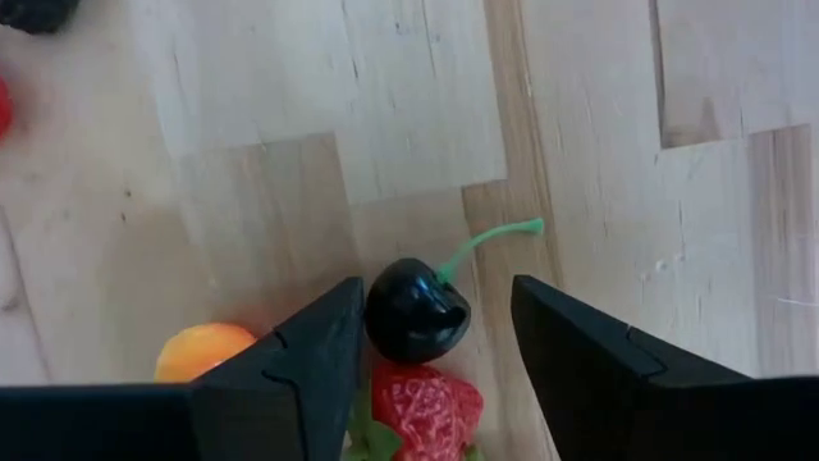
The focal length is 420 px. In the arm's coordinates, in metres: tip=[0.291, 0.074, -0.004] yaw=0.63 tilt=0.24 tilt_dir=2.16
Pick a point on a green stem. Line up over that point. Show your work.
Green stem: pixel (488, 236)
Going straight down, the gripper lands at: (448, 301)
Offset right in the image ≈ 0.012 m
Offset up in the image ≈ 0.016 m
Image right, in the arm's axes = (cos(yaw), sin(yaw)) = (cos(0.63), sin(0.63)) = (0.808, 0.589)
Image up, in the arm's axes = (-sin(yaw), cos(yaw)) = (-0.589, 0.808)
Move = offset right · image right + offset up · image up = 0.012 · (0.808, 0.589) + 0.016 · (-0.589, 0.808) = (0.000, 0.020) m
New position = tip + move = (0.291, 0.074) + (0.000, 0.020) = (0.291, 0.094) m
Length of the move = √(0.000² + 0.020²) = 0.02000 m
Lined up already (within 0.02 m)? 0.02000 ≥ 0.02, so no
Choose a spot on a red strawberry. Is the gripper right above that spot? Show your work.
Red strawberry: pixel (429, 397)
Going straight down, the gripper lands at: (448, 301)
Offset right in the image ≈ -0.006 m
Offset up in the image ≈ -0.023 m
Image right, in the arm's axes = (cos(yaw), sin(yaw)) = (cos(0.63), sin(0.63)) = (0.808, 0.589)
Image up, in the arm's axes = (-sin(yaw), cos(yaw)) = (-0.589, 0.808)
Move = offset right · image right + offset up · image up = -0.006 · (0.808, 0.589) + (-0.023) · (-0.589, 0.808) = (0.009, -0.022) m
New position = tip + move = (0.291, 0.074) + (0.009, -0.022) = (0.300, 0.052) m
Length of the move = √(0.009² + (-0.022)²) = 0.024 m
Lined up (within 0.02 m)? 0.024 ≥ 0.02, so no
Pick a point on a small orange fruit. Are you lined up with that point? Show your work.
Small orange fruit: pixel (204, 348)
Going straight down, the gripper lands at: (448, 301)
Offset right in the image ≈ -0.060 m
Offset up in the image ≈ -0.009 m
Image right, in the arm's axes = (cos(yaw), sin(yaw)) = (cos(0.63), sin(0.63)) = (0.808, 0.589)
Image up, in the arm's axes = (-sin(yaw), cos(yaw)) = (-0.589, 0.808)
Move = offset right · image right + offset up · image up = -0.060 · (0.808, 0.589) + (-0.009) · (-0.589, 0.808) = (-0.043, -0.043) m
New position = tip + move = (0.291, 0.074) + (-0.043, -0.043) = (0.248, 0.031) m
Length of the move = √((-0.043)² + (-0.043)²) = 0.061 m
Lined up (within 0.02 m)? 0.061 ≥ 0.02, so no
